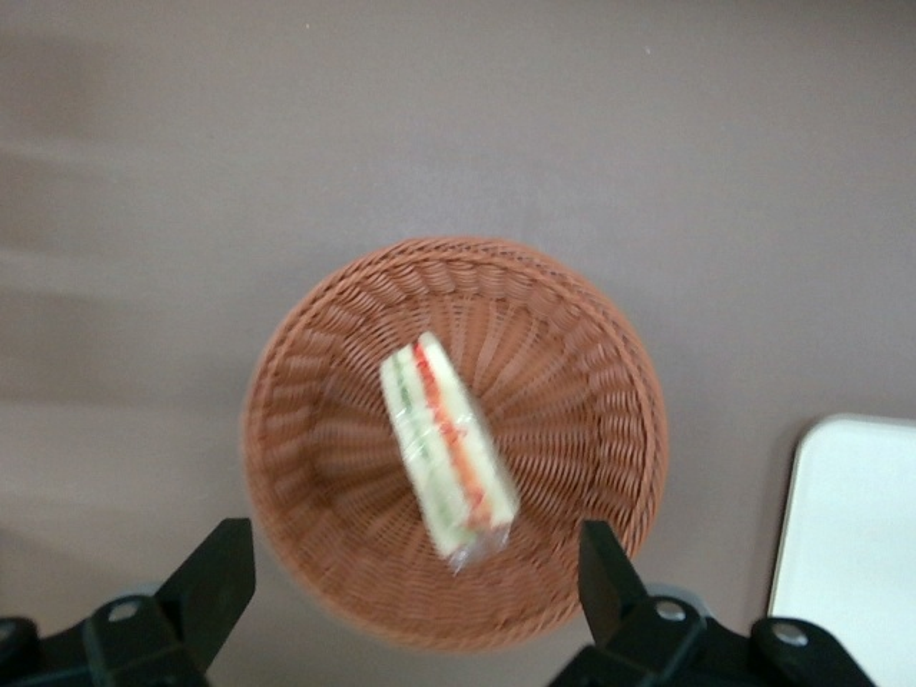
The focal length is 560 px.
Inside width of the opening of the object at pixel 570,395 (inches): 10.8 inches
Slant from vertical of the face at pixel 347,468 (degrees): 89°
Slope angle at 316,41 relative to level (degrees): 0°
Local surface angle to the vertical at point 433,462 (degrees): 58°
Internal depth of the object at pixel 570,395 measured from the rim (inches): 1.7 inches
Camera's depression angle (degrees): 86°
